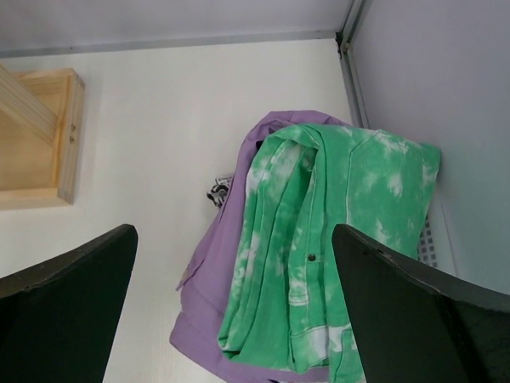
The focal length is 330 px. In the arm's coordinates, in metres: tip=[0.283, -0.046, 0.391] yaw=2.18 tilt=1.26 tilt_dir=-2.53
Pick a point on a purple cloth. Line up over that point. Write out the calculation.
Purple cloth: at (205, 284)
Going straight down, the gripper lands at: (238, 279)
Error right in the picture: about -0.038 m
Error up in the picture: about -0.002 m
Picture right, in the arm's axes = (cos(yaw), sin(yaw)) = (cos(2.18), sin(2.18)) = (-0.572, 0.820)
Picture up, in the arm's axes = (-sin(yaw), cos(yaw)) = (-0.820, -0.572)
Move = error right * picture right + error up * picture up = -0.038 * (-0.572, 0.820) + (-0.002) * (-0.820, -0.572) = (0.023, -0.030) m
Target = tip + move = (0.283, -0.046) + (0.023, -0.030) = (0.306, -0.076) m
Distance to move = sqrt(0.023^2 + (-0.030)^2) = 0.038 m
Already lined up (within 0.02 m)? 0.038 >= 0.02, so no
